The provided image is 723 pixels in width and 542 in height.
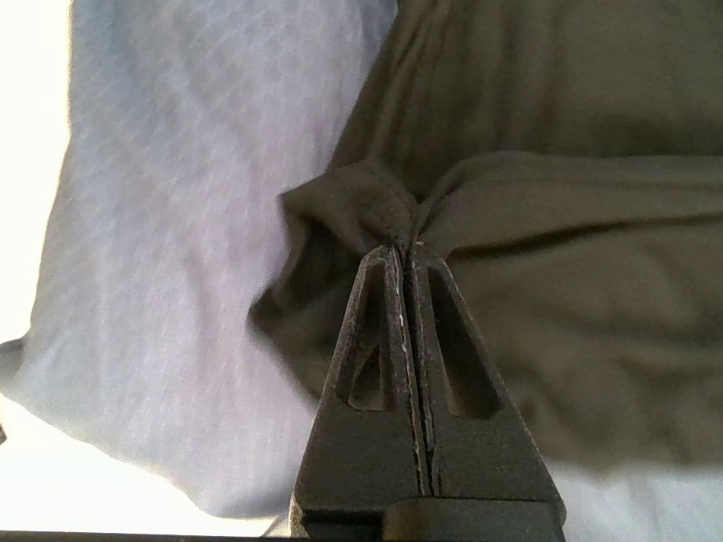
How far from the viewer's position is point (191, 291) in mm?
186

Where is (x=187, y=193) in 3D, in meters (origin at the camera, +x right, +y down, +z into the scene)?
(-0.063, -0.028, 0.178)

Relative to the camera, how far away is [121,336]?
19.5cm

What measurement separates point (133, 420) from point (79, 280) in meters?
0.062

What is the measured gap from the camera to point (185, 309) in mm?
189

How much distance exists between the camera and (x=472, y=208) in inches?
6.24

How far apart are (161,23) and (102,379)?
0.140 m

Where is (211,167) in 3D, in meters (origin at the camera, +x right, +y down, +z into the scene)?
(-0.053, -0.037, 0.175)

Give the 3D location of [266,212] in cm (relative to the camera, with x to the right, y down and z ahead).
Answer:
(-3.5, -2.1, 17.9)

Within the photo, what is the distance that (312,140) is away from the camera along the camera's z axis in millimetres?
174

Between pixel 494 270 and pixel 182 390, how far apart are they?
13.1 centimetres

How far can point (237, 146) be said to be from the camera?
174mm

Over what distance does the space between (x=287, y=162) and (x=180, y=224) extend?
0.046 metres

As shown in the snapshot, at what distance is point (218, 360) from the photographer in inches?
7.68

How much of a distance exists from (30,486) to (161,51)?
0.801 m

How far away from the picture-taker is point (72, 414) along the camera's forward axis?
211 millimetres

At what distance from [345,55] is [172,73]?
2.49 inches

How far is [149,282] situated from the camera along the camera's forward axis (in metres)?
0.189
